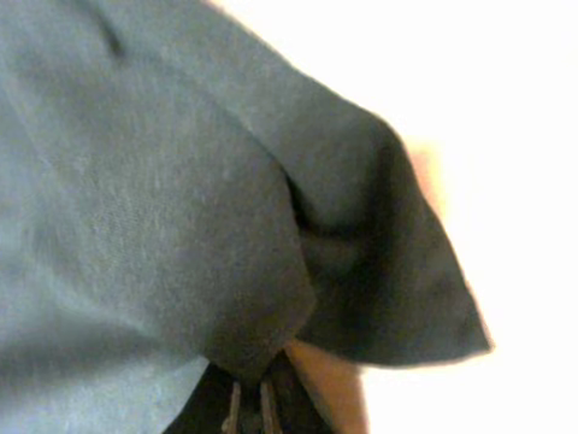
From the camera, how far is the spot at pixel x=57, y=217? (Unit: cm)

around 13.7 centimeters

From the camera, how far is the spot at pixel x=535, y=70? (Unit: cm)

around 12.9 centimeters

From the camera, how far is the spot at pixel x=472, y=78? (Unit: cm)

around 13.1 centimeters

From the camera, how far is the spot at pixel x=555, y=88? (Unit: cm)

around 12.9 centimeters

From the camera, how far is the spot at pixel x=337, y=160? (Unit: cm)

around 12.6 centimeters

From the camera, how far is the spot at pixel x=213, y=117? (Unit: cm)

around 12.7 centimeters

